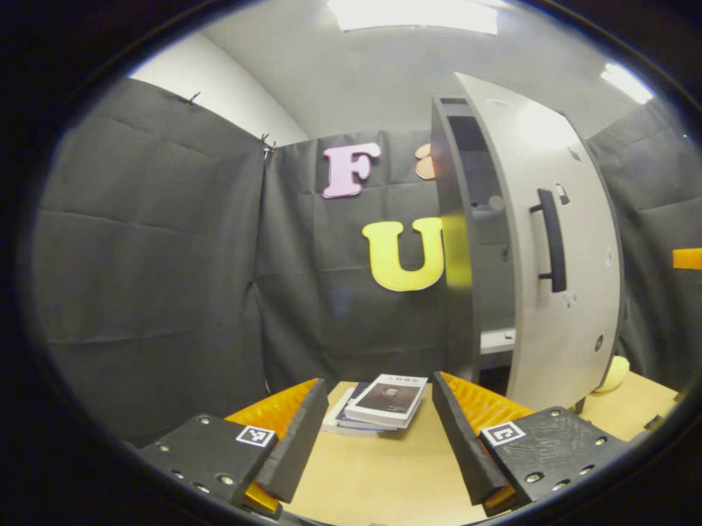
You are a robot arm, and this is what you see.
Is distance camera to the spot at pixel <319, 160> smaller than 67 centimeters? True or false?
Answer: false
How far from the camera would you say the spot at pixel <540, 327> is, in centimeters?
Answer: 19.3 centimeters
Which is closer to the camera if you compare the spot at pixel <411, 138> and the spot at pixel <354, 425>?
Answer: the spot at pixel <354, 425>
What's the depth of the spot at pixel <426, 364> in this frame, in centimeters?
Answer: 85.5 centimeters
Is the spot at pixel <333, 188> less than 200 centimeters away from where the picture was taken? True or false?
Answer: true
